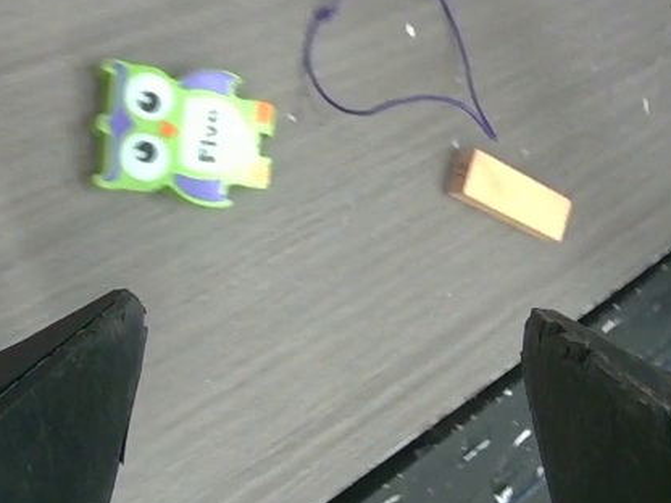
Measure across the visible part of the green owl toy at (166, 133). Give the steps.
Actual span ≈ 6.3 cm
Edges: (96, 126), (258, 143)
Span in the image = sqrt((258 - 96)^2 + (143 - 126)^2) = 163 px
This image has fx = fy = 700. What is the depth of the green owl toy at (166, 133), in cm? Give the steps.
Distance from the camera = focal length * actual span / span in the image = 700 * 6.3 / 163 = 27.1 cm
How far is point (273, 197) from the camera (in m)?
0.310
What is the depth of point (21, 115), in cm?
25.6
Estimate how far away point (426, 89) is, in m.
0.351
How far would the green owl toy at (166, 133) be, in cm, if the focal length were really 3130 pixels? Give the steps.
Distance from the camera = focal length * actual span / span in the image = 3130 * 6.3 / 163 = 121.0 cm
